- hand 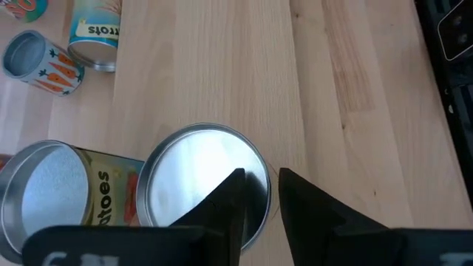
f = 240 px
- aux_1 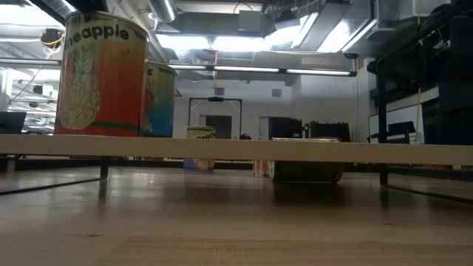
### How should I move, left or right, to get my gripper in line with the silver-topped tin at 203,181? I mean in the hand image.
Left

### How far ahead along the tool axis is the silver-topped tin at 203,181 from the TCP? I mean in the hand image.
Roughly 1.2 cm

